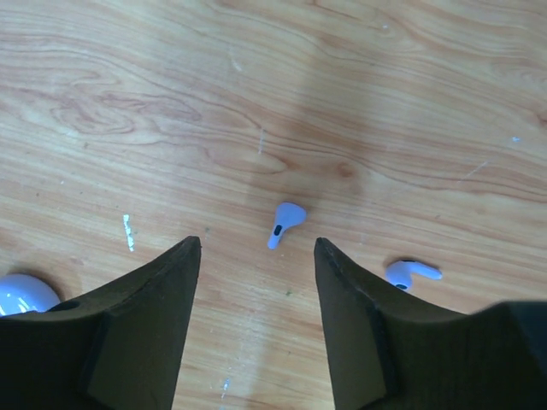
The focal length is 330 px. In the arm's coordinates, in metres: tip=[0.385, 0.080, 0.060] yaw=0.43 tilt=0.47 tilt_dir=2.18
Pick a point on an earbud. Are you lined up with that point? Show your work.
Earbud: pixel (397, 272)
Going straight down, the gripper lands at: (266, 206)
Error right in the image: about 0.075 m
Error up in the image: about -0.035 m
Image right, in the arm's axes = (cos(yaw), sin(yaw)) = (cos(0.43), sin(0.43)) = (0.909, 0.417)
Image up, in the arm's axes = (-sin(yaw), cos(yaw)) = (-0.417, 0.909)
Move = error right * image right + error up * image up = 0.075 * (0.909, 0.417) + (-0.035) * (-0.417, 0.909) = (0.083, -0.001) m
Goal = tip + move = (0.385, 0.080) + (0.083, -0.001) = (0.468, 0.079) m
Distance to move = sqrt(0.083^2 + (-0.001)^2) = 0.083 m
Lined up (within 0.02 m)? 0.083 >= 0.02, so no
